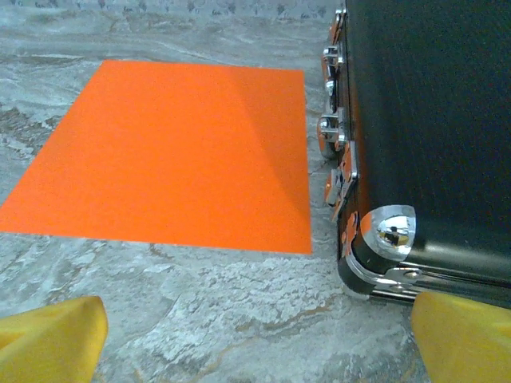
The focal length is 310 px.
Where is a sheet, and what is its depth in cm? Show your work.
Position in the image: (172, 155)
Edges: (43, 146), (307, 162)
Span in pixels = √((307 − 43)² + (162 − 146)²) = 264 px
Physical span ≈ 19.7 cm
Depth = focal length × physical span ÷ span in pixels = 310 × 19.7 ÷ 264 = 23.1 cm
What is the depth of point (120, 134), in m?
0.241
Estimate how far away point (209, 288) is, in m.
0.168
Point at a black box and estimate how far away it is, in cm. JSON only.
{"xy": [431, 120], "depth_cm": 15.3}
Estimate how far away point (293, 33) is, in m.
0.351
